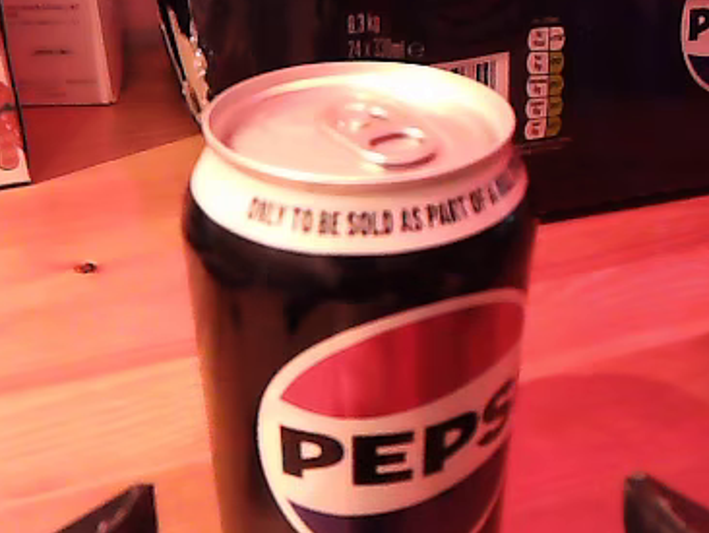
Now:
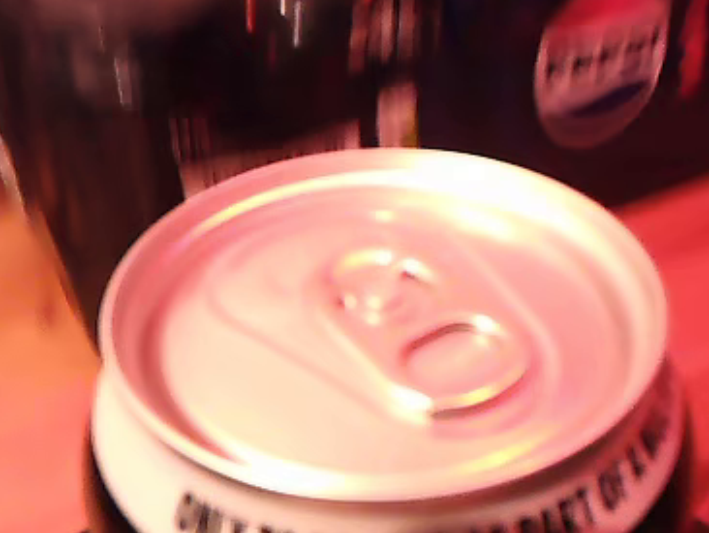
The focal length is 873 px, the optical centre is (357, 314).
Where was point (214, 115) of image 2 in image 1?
[381, 16]
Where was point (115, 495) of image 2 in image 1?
moved
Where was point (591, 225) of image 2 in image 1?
moved
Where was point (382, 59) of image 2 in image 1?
out of view
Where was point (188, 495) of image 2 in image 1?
moved
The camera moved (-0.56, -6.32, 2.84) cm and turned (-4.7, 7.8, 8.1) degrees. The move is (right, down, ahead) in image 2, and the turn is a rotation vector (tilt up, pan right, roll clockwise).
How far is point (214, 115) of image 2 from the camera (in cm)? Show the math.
Match in image 1: (381, 16)
Lens distortion: small
Without the rotation = (381, 16) rotated by (4.7, -7.8, -8.1) degrees = (212, -61)
Parallax in y = -61 - 115 = -176 px
Pixels from centre = -61 - 314 = -375 px
Depth = (focal length * move down - pixels from centre * move ahead) / parallax = (873 * (-6.32) - (-375) * 2.84) / (-176) = (-5517.36 - (-1065)) / (-176) = -4452.36 / (-176) = 25.3 cm
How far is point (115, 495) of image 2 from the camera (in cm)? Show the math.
Match in image 1: it moved, so can't triangulate
Depth: about 7.9 cm
